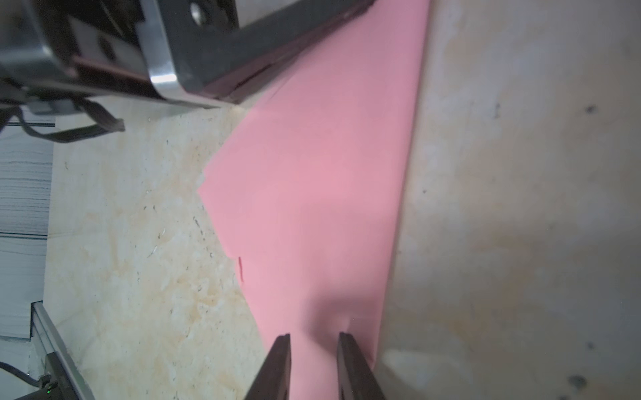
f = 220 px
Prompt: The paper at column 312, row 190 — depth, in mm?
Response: 104

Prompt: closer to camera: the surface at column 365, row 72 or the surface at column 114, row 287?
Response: surface at column 365, row 72

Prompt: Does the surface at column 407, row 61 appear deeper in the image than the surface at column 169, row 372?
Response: no

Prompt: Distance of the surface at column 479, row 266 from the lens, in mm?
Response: 72

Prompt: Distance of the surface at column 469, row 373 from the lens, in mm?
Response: 72

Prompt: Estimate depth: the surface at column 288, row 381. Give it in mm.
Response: 85

